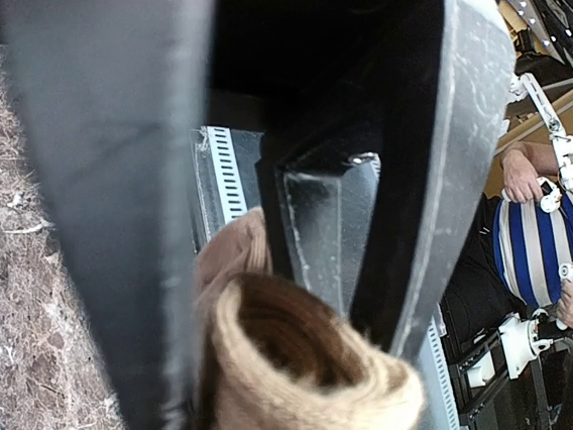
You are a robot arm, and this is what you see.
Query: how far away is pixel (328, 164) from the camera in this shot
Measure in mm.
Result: 83 mm.
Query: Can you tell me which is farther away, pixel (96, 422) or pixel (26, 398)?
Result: Pixel (26, 398).
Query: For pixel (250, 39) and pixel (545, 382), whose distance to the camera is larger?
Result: Pixel (545, 382).
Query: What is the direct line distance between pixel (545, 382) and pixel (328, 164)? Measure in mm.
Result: 3462 mm.
